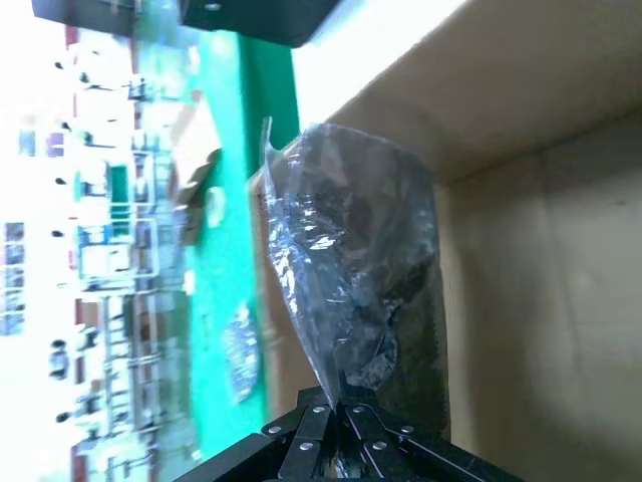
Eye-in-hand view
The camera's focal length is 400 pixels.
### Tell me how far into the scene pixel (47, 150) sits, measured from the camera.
615.0 cm

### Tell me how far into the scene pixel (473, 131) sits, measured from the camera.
21.8 cm

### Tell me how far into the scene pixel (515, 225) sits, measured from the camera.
27.6 cm

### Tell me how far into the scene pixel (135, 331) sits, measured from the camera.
604.9 cm

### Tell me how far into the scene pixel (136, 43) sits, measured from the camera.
701.7 cm

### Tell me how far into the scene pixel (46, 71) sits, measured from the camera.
631.6 cm

